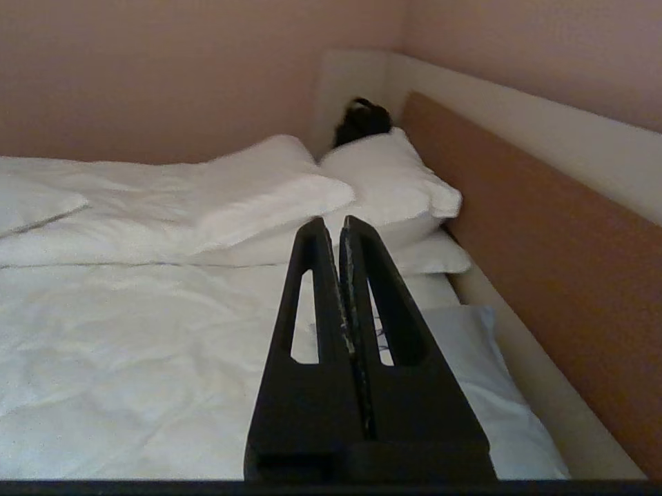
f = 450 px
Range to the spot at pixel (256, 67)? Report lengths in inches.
86.2
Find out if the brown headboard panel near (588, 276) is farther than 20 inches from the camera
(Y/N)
Y
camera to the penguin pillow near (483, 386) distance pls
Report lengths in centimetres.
70.0
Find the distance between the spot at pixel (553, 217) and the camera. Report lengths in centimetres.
86.8
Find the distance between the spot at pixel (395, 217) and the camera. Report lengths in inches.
45.1
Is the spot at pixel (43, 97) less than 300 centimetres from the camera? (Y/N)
Y
